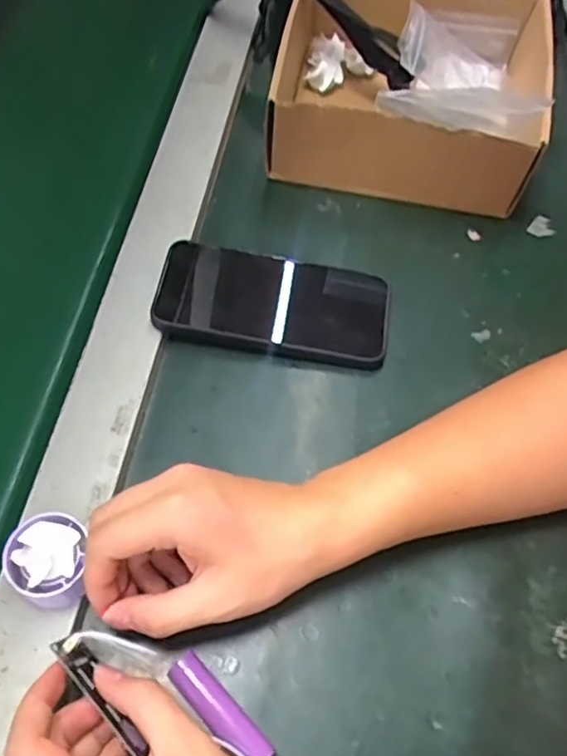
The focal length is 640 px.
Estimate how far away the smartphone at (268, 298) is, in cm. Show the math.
Edge pixels: (158, 285), (386, 326)
Actual size parallel to the image plane ~ 16.4 cm
Size in the image = sqrt((386 - 158)**2 + (326 - 285)**2) = 232 px
Distance from the camera = focal length * actual size / size in the image = 640 * 16.4 / 232 = 45.2 cm
